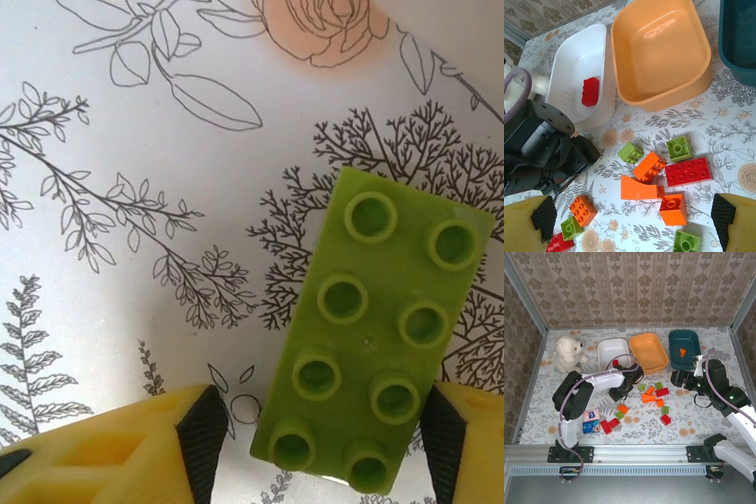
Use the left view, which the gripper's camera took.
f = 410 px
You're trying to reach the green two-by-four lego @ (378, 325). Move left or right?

Right.

